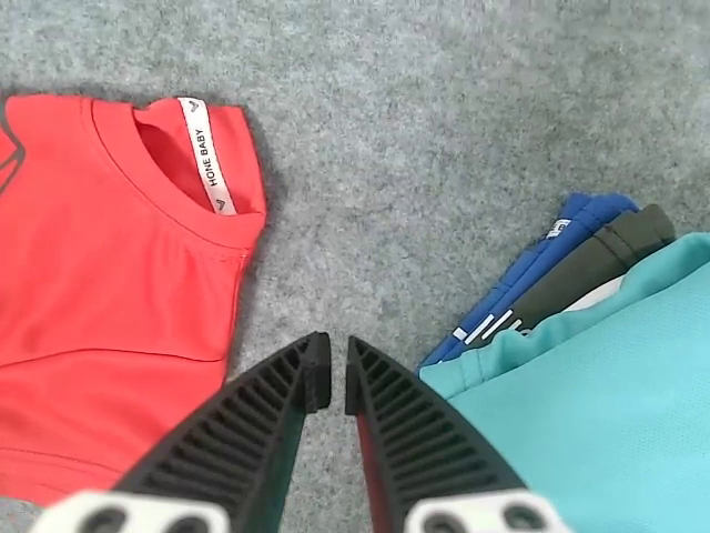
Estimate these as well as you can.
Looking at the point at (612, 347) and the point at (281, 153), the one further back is the point at (281, 153).
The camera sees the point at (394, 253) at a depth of 251 mm.
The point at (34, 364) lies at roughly 241 mm from the camera.
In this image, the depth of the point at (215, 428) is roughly 94 mm.
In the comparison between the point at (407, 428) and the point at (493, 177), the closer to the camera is the point at (407, 428).
